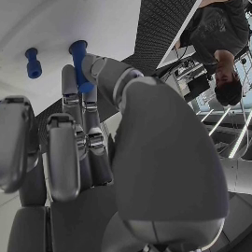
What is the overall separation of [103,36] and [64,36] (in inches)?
2.08

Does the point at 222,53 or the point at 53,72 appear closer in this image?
the point at 53,72

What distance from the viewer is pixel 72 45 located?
0.374 ft

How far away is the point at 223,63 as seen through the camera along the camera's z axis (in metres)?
0.76

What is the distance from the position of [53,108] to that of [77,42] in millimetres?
179

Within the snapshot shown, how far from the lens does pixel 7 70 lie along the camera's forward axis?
82 mm

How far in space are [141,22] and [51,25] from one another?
0.420 ft

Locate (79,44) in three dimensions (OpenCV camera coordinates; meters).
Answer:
(-0.048, -0.068, 0.114)

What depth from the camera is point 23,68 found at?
9.7 cm

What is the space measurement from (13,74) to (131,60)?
230mm

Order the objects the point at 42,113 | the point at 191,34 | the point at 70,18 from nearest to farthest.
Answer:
the point at 70,18 → the point at 42,113 → the point at 191,34

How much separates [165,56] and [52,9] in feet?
1.26

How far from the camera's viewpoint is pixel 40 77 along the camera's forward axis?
0.13m

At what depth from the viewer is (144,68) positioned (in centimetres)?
38.9

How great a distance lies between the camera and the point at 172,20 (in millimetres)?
192

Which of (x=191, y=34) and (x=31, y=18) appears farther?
(x=191, y=34)

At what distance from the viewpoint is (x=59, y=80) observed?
164 mm

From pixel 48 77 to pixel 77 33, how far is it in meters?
0.07

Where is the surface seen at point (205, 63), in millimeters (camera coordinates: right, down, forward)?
(669, -400, 874)

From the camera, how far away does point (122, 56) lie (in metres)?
0.22

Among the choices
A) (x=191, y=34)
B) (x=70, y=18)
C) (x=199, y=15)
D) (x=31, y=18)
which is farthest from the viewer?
(x=191, y=34)

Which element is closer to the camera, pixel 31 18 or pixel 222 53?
pixel 31 18

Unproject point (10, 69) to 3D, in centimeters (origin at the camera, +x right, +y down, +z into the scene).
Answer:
(-11.2, -4.2, 8.4)
